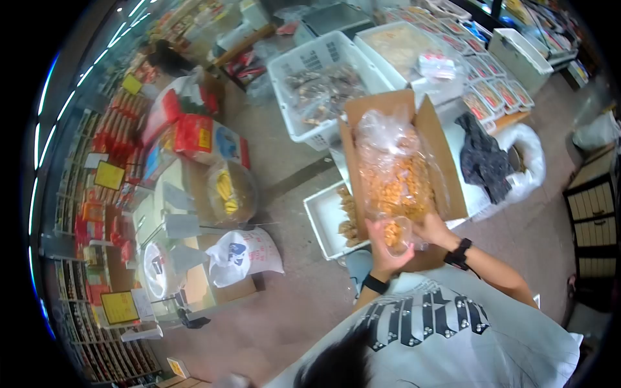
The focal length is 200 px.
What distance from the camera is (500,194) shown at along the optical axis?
49.1 centimetres

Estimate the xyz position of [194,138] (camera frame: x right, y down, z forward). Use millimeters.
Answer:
(-973, -448, 1171)

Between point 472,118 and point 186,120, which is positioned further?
point 186,120

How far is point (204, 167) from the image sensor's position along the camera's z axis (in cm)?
127.3

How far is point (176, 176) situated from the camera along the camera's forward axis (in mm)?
1109

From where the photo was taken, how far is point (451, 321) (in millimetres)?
183

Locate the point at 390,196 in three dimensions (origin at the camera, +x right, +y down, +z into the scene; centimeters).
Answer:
(19.8, -1.0, 61.0)

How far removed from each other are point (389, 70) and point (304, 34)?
56.7cm

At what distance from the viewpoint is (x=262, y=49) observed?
49.52 inches

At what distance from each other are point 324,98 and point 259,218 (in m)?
1.277

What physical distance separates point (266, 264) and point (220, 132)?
3.726 ft

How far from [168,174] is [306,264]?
1.250m

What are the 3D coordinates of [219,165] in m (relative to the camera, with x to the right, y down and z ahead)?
(-0.832, -0.265, 1.352)

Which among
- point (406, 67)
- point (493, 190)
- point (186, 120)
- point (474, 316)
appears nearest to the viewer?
point (474, 316)

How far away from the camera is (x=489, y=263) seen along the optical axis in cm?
28.6

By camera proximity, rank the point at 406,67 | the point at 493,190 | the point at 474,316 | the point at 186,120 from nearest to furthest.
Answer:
the point at 474,316
the point at 493,190
the point at 406,67
the point at 186,120

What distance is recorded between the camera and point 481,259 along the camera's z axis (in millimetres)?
298

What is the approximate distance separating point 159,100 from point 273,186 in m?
1.321

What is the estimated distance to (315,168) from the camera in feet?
5.073

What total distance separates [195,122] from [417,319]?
165.6cm

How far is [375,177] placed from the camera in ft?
2.020

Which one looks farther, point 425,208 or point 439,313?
point 425,208
